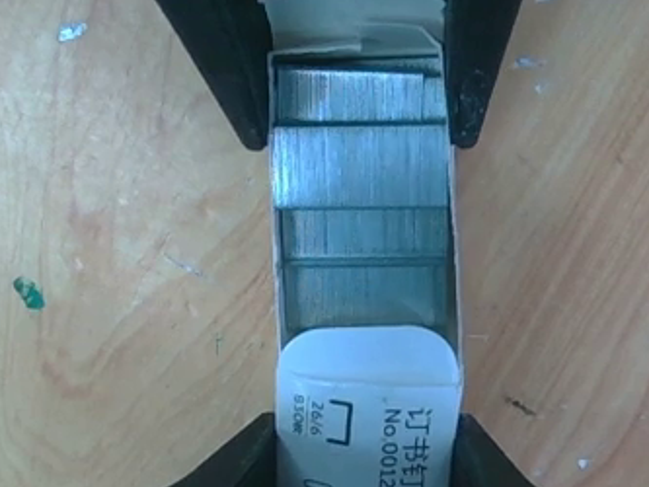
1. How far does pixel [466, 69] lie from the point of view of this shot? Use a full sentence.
The estimated depth of pixel [466, 69] from the camera is 10.9 centimetres.
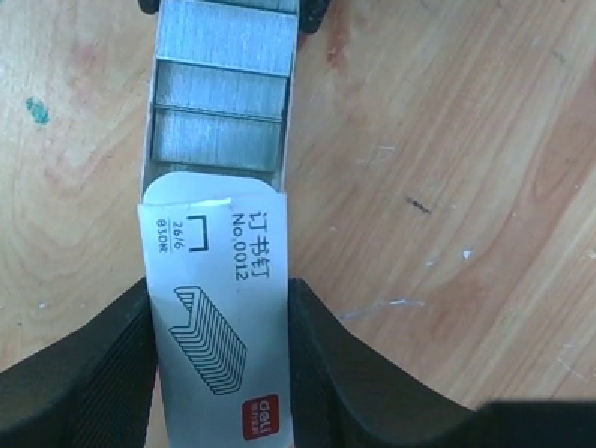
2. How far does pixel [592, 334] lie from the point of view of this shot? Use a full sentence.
The estimated depth of pixel [592, 334] from the camera is 16.6 centimetres.
